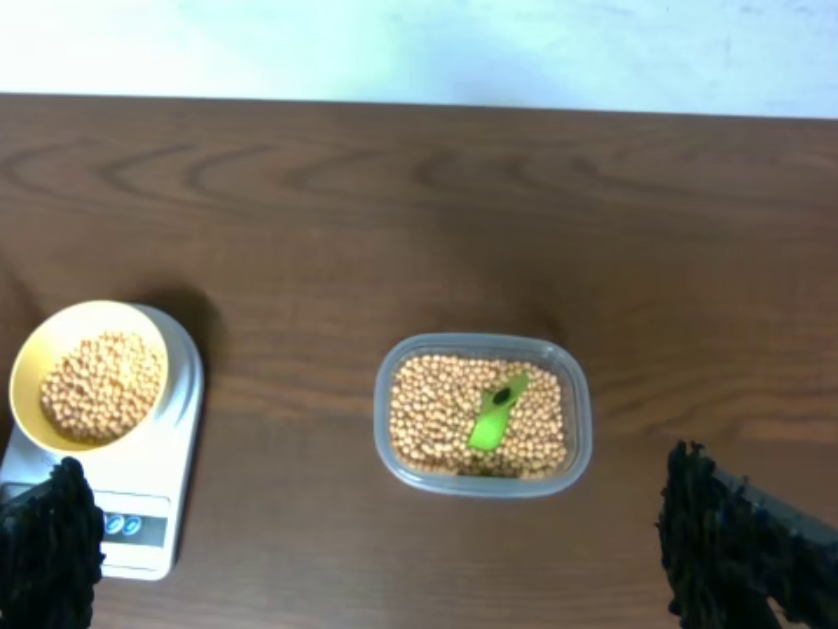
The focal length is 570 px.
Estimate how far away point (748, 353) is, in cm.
50.2
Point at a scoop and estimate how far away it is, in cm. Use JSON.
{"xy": [500, 400], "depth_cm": 44.3}
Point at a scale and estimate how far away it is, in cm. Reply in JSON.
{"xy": [138, 472], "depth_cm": 46.0}
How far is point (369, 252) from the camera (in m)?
0.55
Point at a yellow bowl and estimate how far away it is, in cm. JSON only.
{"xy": [81, 322], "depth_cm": 45.3}
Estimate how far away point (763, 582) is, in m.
0.07
